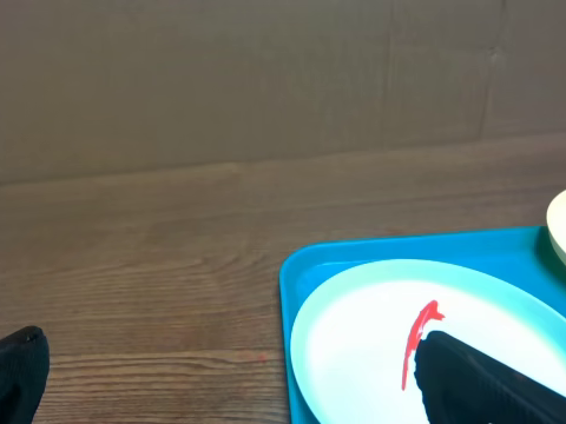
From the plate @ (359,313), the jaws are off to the left as seen in the photo.
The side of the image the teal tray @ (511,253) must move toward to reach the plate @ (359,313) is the left.
